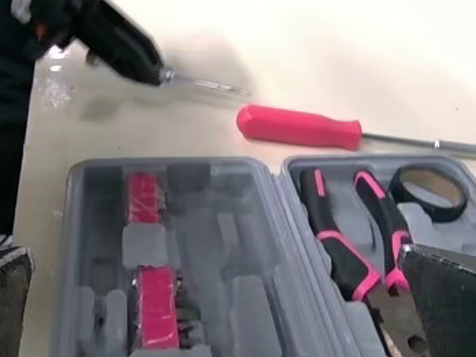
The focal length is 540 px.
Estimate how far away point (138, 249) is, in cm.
26.9
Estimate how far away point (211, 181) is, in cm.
31.6
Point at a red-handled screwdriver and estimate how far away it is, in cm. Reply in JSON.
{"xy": [276, 125], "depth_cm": 35.9}
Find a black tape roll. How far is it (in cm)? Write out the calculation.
Pixel: (428, 186)
Endpoints: (395, 172), (464, 209)
Apparent span = sqrt((464 - 395)^2 + (209 - 172)^2) = 78 px
True span: about 4.2 cm
Distance = focal length * true span / apparent span = 540 * 4.2 / 78 = 29.1 cm
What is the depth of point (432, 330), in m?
0.093
